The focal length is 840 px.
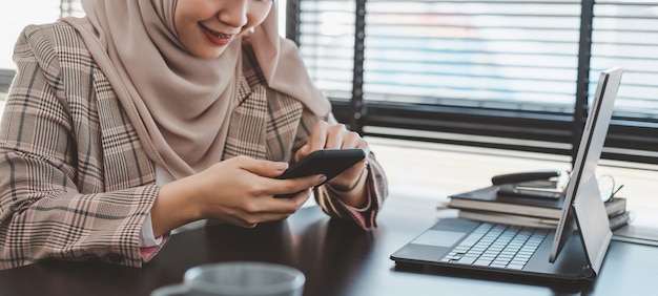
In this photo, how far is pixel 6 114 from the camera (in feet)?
4.40

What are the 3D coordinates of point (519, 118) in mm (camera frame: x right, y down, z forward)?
(517, -81, 2285)

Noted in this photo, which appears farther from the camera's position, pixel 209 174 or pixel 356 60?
pixel 356 60

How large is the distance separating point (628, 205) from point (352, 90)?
2.75ft

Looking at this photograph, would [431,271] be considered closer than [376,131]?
Yes

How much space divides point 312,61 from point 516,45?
647 millimetres

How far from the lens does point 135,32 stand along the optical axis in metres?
1.53

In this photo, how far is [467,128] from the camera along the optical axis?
234cm

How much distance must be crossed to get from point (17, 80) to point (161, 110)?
0.27m

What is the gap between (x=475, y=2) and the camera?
7.64ft

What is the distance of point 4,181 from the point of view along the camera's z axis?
128 cm

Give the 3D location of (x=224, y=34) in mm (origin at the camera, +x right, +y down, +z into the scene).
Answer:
(-193, -210, 1552)

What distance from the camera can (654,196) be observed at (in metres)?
2.16

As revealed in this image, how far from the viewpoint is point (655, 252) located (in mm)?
1487

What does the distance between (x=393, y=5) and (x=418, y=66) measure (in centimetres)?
19

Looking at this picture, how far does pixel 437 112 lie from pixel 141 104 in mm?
1092

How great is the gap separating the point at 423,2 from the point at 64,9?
4.04 ft

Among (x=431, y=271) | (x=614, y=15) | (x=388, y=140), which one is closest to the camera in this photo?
(x=431, y=271)

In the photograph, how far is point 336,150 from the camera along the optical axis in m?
1.23

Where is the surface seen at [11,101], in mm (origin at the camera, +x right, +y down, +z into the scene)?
(-511, -75, 1354)

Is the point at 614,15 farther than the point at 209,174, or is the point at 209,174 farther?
the point at 614,15

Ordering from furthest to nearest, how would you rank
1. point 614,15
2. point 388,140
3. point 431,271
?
point 388,140 > point 614,15 > point 431,271

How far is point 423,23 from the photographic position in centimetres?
241
